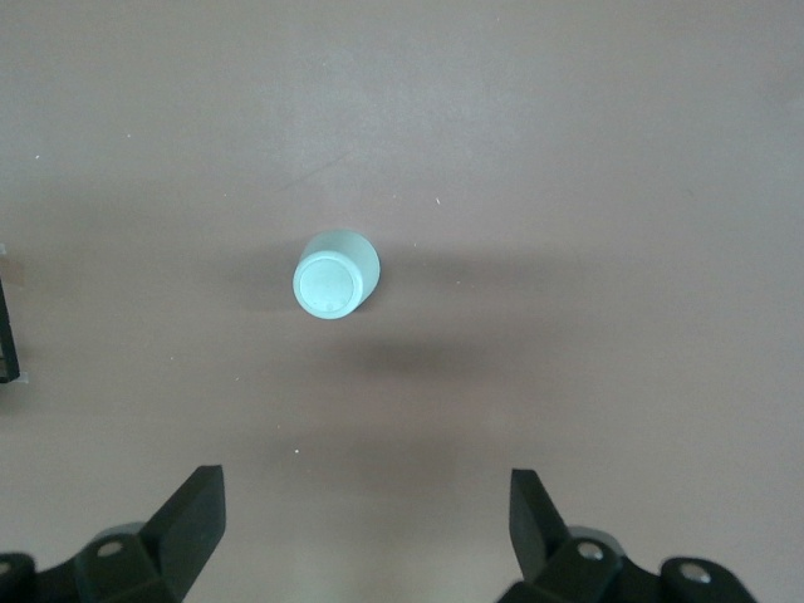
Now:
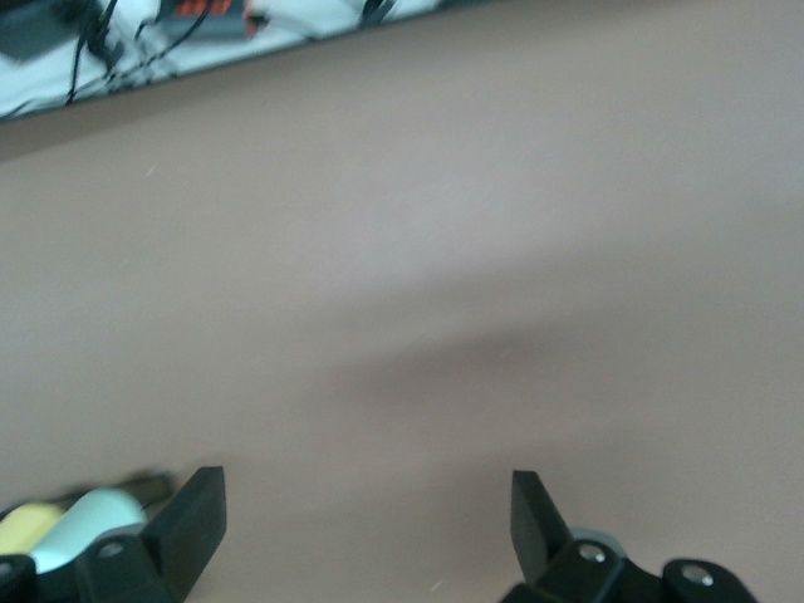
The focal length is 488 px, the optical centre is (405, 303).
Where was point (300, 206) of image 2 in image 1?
out of view
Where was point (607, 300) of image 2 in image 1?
[561, 171]
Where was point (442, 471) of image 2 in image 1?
[323, 328]
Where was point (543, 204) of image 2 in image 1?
[520, 27]
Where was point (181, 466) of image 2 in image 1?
[3, 251]
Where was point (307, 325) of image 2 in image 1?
[194, 108]
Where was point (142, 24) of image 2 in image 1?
out of view
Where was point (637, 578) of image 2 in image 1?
on the gripper
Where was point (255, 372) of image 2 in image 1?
[118, 153]
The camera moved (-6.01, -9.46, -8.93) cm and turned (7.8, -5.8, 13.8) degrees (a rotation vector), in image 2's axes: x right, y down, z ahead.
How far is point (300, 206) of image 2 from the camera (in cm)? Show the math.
In image 1: out of view, so can't triangulate
Depth by eye ≈ 54.0 cm
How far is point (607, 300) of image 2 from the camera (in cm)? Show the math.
In image 1: (561, 171)
Lens distortion: small
Corrected for the turn = (561, 171) rotated by (-7.8, 5.8, -13.8) degrees = (582, 197)
Parallax in y = 197 - 300 = -103 px
Pixels from centre = 197 - 303 = -106 px
Depth = (focal length · move down - pixels from centre · move ahead) / parallax = (488 · (-9.46) - (-106) · (-8.93)) / (-103) = (-4616.48 - 946.58) / (-103) = -5563.06 / (-103) = 54.0 cm
